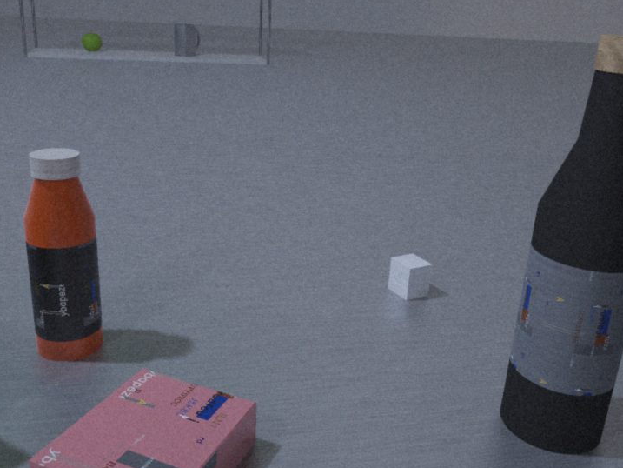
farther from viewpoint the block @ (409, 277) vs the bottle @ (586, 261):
The block.
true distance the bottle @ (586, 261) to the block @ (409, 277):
0.219 meters.
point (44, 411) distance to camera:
0.382 meters.
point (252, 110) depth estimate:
1.385 meters.
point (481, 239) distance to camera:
0.699 meters.
